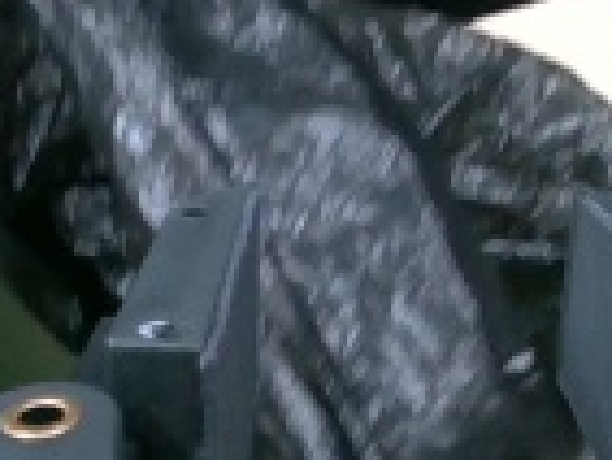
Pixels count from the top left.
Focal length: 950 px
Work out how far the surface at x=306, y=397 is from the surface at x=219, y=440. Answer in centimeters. 7 cm
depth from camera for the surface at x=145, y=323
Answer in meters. 0.07 m
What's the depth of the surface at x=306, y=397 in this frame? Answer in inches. 6 in
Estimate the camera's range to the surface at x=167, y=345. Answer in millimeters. 71 mm
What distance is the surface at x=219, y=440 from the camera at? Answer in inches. 3 in
